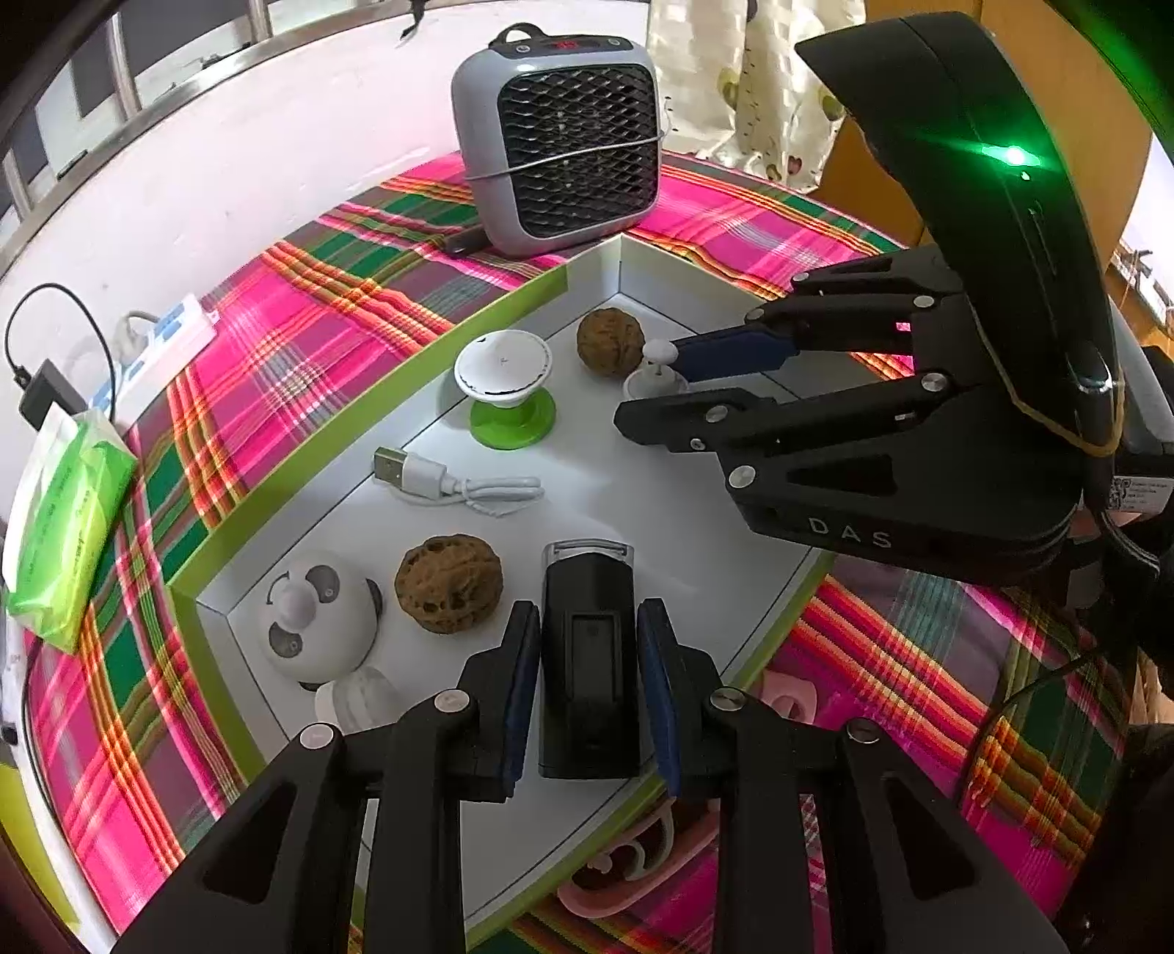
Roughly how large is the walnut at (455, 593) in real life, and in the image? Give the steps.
Actual span ≈ 2.8 cm
Edges: (428, 539), (471, 626)
Span in pixels = sqrt((471 - 428)^2 + (626 - 539)^2) = 97 px
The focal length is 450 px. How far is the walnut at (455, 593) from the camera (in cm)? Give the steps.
Depth = focal length * actual span / span in pixels = 450 * 2.8 / 97 = 13.0 cm
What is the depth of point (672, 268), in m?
0.179
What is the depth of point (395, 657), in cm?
13.0
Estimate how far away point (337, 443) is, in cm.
14.2
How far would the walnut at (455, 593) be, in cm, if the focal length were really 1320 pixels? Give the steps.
Depth = focal length * actual span / span in pixels = 1320 * 2.8 / 97 = 38.1 cm
